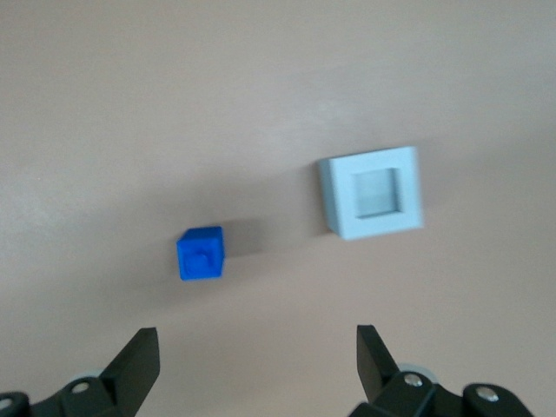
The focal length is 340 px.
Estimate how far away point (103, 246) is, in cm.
43.1
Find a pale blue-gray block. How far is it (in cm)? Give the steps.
Position in the image: (371, 195)
Edges: (324, 200), (419, 187)
Span in the image = sqrt((419 - 324)^2 + (200 - 187)^2) = 96 px
Real span ≈ 11.0 cm
Distance = focal length * real span / span in the image = 340 * 11.0 / 96 = 39.0 cm
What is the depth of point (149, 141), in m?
0.41
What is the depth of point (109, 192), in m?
0.42
